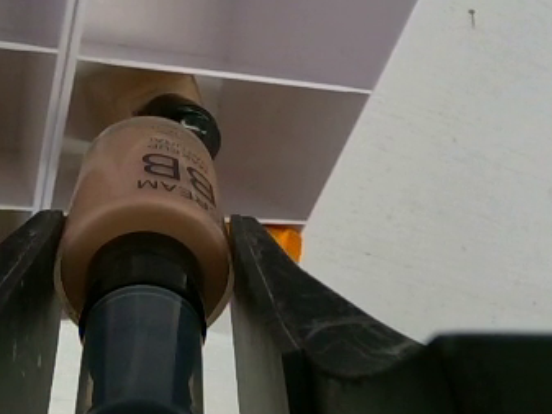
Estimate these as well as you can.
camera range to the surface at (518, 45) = 14.5 inches
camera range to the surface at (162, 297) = 4.3 inches
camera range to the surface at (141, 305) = 4.2 inches
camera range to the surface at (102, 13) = 10.5 inches
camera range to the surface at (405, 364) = 1.4 inches
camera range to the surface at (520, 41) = 14.5 inches
